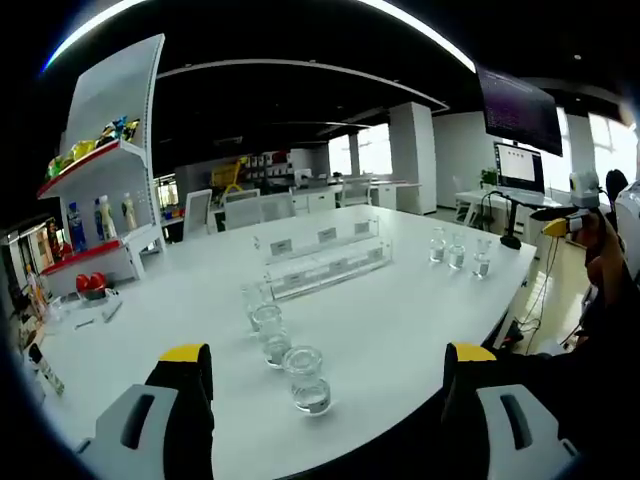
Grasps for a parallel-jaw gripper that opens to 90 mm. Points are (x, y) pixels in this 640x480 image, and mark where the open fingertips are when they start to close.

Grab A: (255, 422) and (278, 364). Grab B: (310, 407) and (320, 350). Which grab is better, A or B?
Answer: B

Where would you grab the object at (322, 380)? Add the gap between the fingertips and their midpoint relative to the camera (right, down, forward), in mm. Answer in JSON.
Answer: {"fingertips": [[277, 384], [335, 372]], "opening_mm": 60, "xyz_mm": [-20, 135, 180]}

